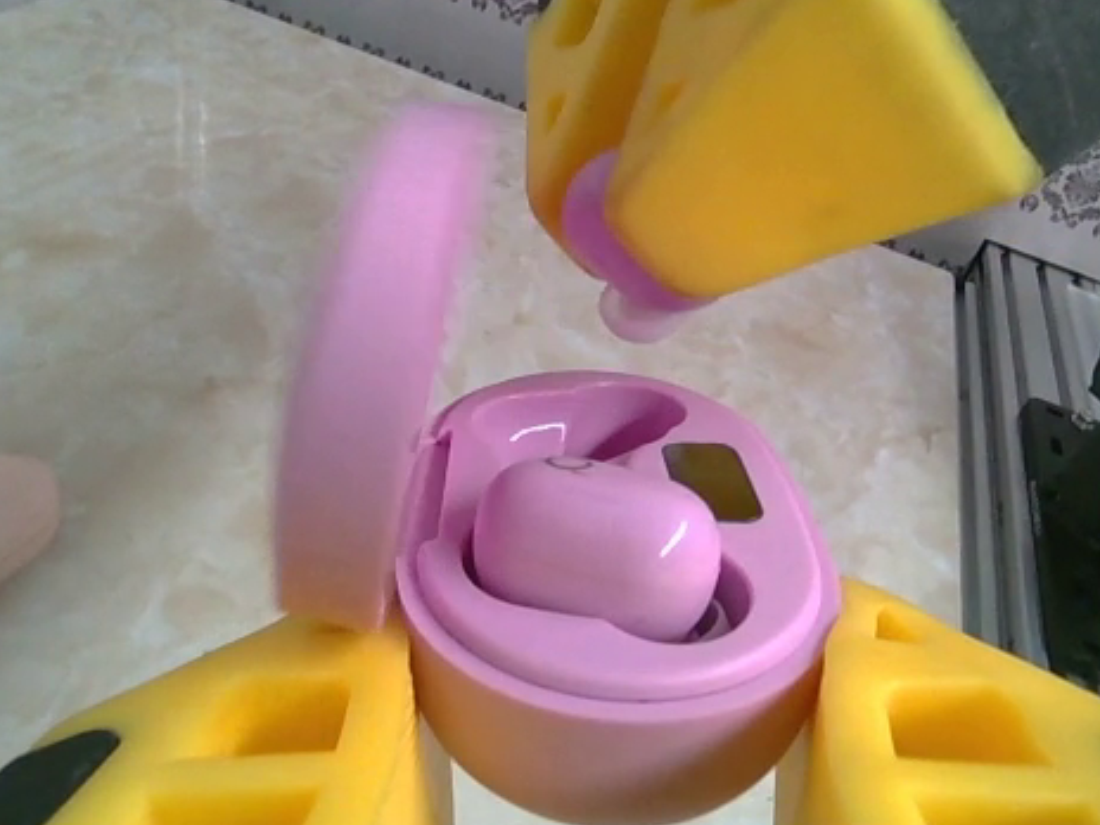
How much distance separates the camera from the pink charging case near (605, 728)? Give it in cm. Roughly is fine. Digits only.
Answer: 7
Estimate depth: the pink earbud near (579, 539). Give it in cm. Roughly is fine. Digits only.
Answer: 8
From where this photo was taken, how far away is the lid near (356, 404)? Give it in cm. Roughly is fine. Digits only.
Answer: 7
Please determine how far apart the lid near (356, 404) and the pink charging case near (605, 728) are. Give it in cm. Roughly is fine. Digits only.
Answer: 3
